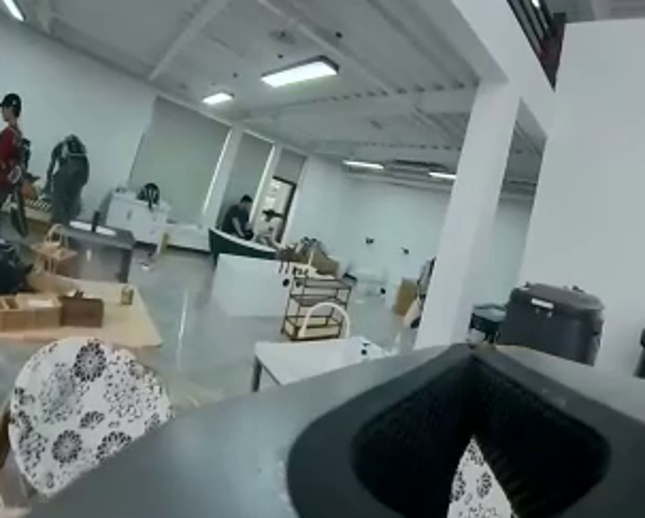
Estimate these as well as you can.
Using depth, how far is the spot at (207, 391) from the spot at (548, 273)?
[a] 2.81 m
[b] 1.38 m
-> [a] 2.81 m
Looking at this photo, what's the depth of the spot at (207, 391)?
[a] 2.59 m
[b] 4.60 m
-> [a] 2.59 m
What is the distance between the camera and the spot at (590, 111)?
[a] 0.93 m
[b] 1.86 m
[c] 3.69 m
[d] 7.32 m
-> [b] 1.86 m
